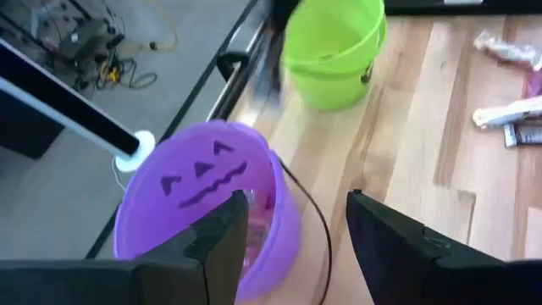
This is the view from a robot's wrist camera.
Q1. The point at x=56, y=135 — depth in inches?
A1. 87.6

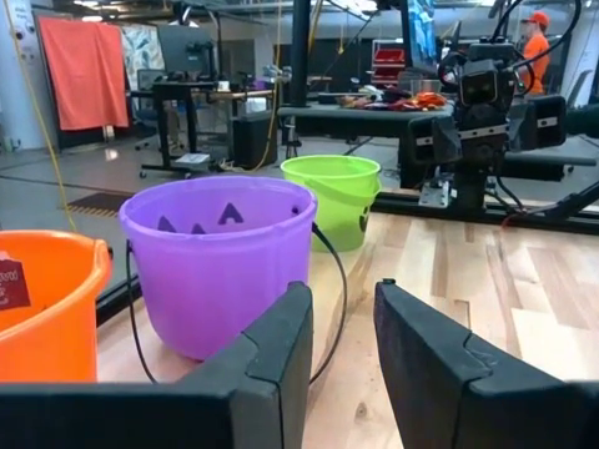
Q2. The point at x=379, y=111 — depth in inches?
A2. 40.7

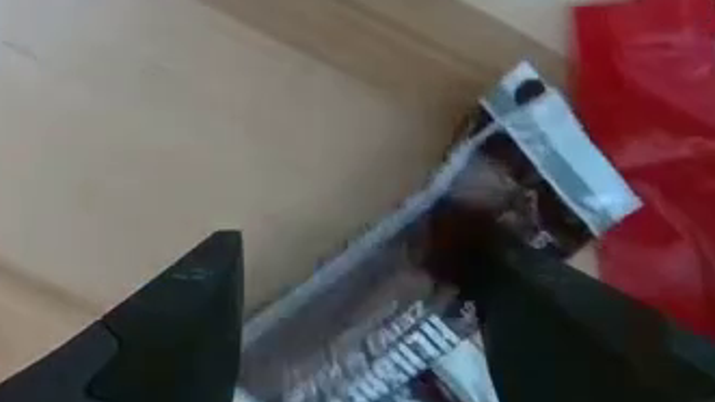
Q3. The point at x=208, y=366 — depth in inches?
A3. 3.1

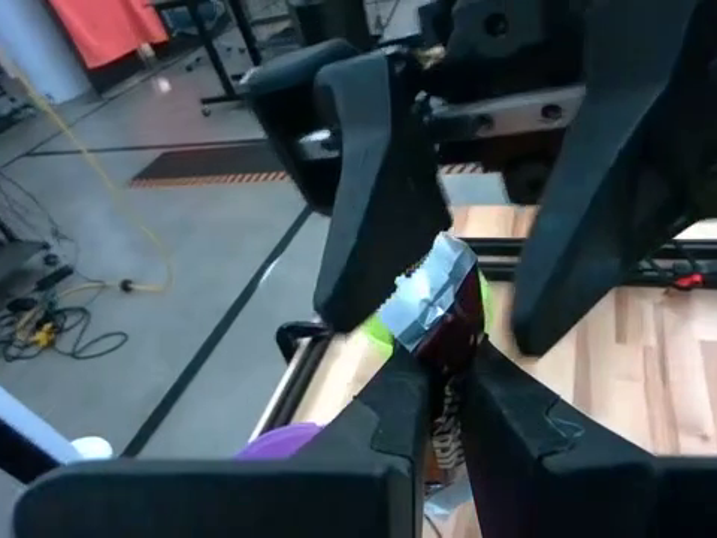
Q4. The point at x=484, y=44 — depth in inches?
A4. 5.3

